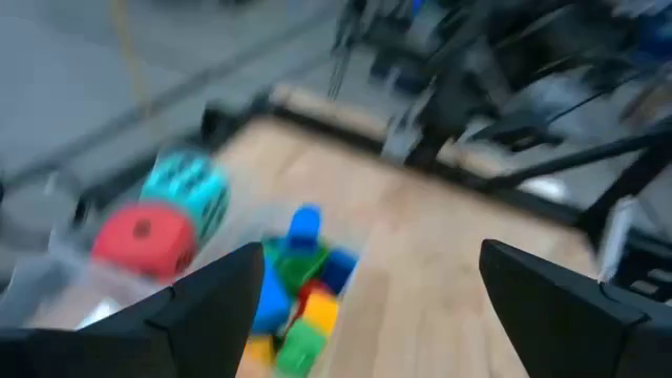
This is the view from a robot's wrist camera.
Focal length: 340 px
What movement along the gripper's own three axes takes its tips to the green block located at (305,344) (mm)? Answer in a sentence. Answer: The displacement from the fingertips to the green block located at (305,344) in the end-effector frame is 37 mm left, 147 mm down and 112 mm forward.
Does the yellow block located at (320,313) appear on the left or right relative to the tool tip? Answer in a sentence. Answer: Aligning the TCP with the yellow block located at (320,313) requires a shift to the left.
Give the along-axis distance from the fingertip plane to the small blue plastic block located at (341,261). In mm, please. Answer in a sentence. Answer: The along-axis distance from the fingertips to the small blue plastic block located at (341,261) works out to 215 mm.
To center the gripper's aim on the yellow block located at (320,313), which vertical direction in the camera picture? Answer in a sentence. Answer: To point straight at the yellow block located at (320,313), the robot's hand shifts in its camera picture down.
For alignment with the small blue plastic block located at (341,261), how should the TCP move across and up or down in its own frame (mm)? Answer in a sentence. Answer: It's 8 mm left and 135 mm down in the gripper's frame.
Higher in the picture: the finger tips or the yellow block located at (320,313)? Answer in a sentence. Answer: In the picture, the finger tips appear higher than the yellow block located at (320,313).
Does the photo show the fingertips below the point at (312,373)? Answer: No.
